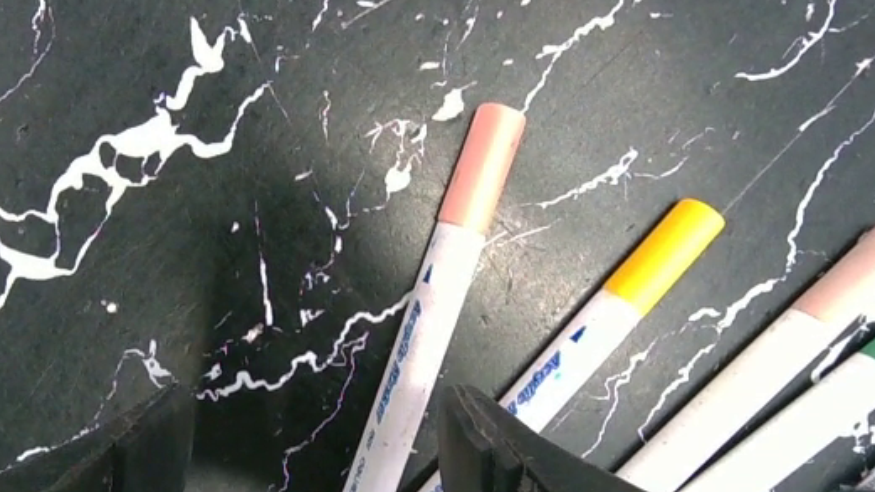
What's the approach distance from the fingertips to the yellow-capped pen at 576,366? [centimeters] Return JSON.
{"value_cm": 1.3}
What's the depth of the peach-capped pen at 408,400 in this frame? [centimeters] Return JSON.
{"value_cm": 16.7}
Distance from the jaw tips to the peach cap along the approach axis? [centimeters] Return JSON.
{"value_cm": 4.7}
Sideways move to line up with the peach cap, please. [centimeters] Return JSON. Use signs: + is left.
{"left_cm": -4.1}
